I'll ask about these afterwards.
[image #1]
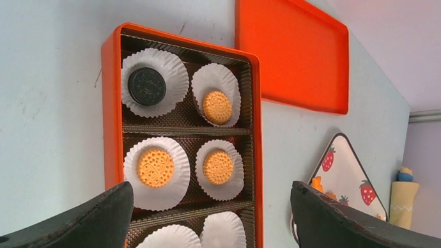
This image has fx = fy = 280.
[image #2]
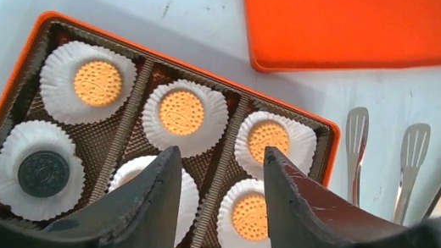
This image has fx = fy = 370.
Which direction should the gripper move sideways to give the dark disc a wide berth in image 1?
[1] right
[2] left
[1]
